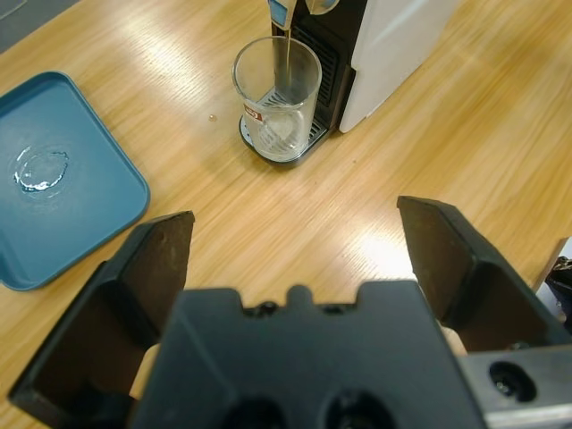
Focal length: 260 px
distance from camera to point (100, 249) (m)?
0.28
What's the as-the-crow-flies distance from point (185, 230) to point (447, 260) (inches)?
4
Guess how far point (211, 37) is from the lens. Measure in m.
0.35
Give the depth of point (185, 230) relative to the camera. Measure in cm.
11
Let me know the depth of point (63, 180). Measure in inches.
12
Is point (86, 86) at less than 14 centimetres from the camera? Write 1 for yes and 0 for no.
0
